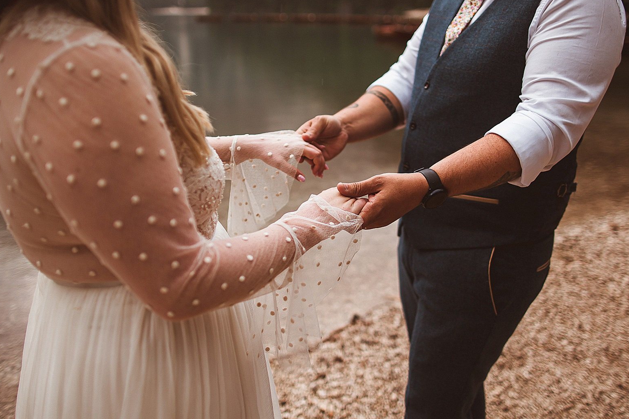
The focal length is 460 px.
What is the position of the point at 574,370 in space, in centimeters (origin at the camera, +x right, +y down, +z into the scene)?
(127, 78, 226)

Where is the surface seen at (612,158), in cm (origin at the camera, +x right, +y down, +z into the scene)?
(359, -62, 546)

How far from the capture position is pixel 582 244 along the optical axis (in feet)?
11.1

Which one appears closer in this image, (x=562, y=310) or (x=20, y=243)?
(x=20, y=243)

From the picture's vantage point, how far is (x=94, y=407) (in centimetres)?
85

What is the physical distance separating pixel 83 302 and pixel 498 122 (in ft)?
3.34

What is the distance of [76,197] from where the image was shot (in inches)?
24.0

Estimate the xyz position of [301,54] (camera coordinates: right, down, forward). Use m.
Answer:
(-0.50, -6.08, 17.73)

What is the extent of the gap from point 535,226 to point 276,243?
786 millimetres

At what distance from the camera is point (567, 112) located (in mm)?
1016

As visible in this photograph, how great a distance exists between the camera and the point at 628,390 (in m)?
2.12

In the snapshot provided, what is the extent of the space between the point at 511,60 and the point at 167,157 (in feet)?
2.90

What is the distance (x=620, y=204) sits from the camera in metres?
4.11

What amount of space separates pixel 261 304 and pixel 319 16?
2822 centimetres

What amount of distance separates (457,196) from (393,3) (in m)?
24.3

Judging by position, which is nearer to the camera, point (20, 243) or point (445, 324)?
point (20, 243)

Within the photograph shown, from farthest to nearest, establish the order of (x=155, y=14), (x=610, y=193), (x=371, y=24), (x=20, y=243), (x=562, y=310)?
(x=371, y=24) → (x=155, y=14) → (x=610, y=193) → (x=562, y=310) → (x=20, y=243)

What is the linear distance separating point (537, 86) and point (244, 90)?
11.0 m

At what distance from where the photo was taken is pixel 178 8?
23506 millimetres

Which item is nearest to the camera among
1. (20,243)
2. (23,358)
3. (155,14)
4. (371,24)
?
(20,243)

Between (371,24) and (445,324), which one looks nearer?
(445,324)

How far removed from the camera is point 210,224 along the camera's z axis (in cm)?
96

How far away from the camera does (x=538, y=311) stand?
8.82ft
